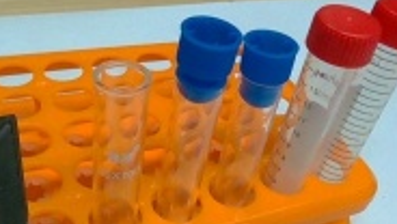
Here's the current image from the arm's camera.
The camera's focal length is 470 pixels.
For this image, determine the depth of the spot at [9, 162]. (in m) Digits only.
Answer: 0.081
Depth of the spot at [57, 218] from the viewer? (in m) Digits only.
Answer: 0.159
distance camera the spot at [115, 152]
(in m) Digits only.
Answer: 0.132
